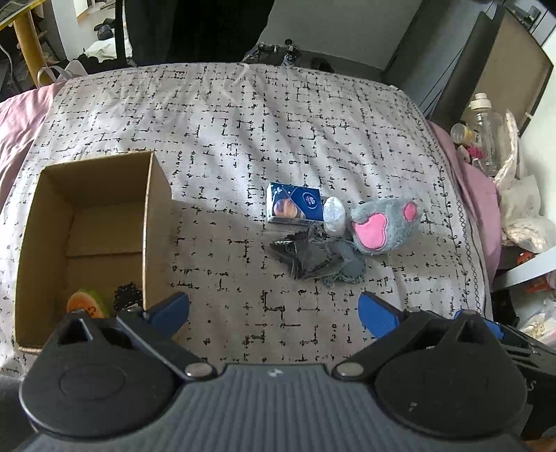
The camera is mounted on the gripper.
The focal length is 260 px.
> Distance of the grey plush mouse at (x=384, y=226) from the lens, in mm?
~286 mm
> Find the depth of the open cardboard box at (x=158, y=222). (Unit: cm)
~23.8 cm
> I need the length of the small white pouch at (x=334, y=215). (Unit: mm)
~53 mm
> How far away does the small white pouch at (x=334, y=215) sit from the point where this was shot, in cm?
~31.7 cm
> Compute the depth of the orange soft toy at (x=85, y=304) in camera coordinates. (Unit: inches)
~8.3 in
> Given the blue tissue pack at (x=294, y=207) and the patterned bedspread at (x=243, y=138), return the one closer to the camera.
The blue tissue pack
